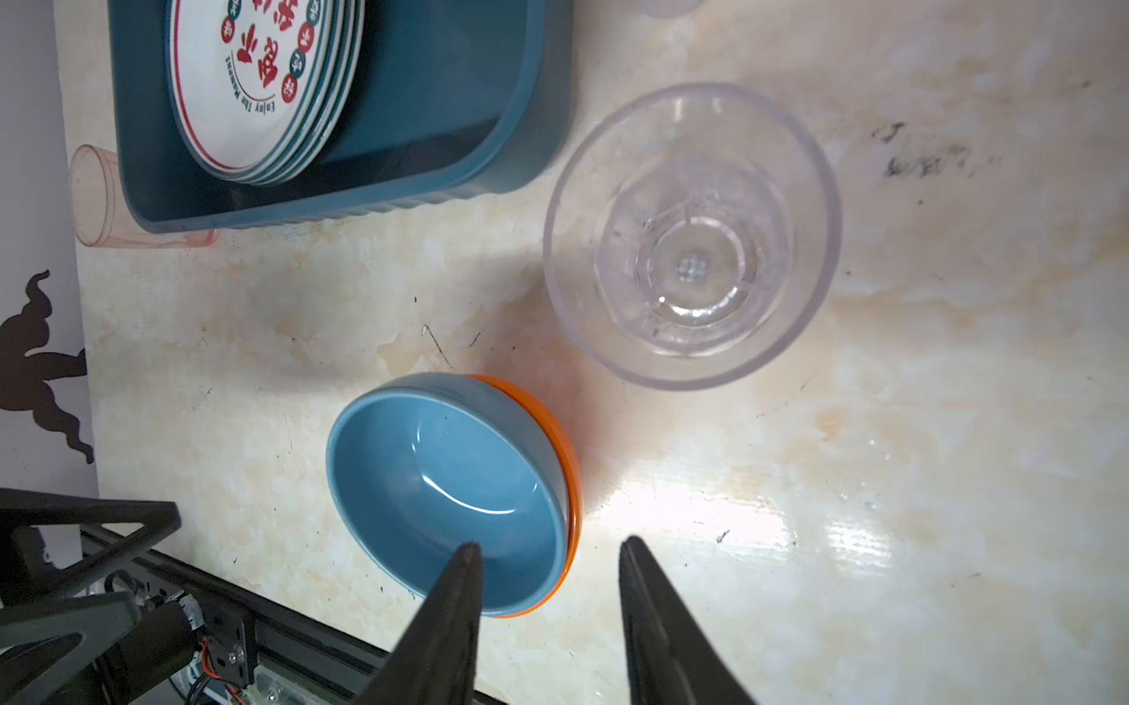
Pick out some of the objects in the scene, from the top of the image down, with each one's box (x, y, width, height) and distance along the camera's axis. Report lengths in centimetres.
- white plate: [169, 0, 160, 177]; 29.7 cm
- dark blue plastic bin: [109, 0, 464, 233]; 24.9 cm
- white plate: [261, 0, 104, 185]; 25.9 cm
- white plate: [228, 0, 125, 185]; 23.4 cm
- light blue bowl: [327, 372, 242, 244]; 21.7 cm

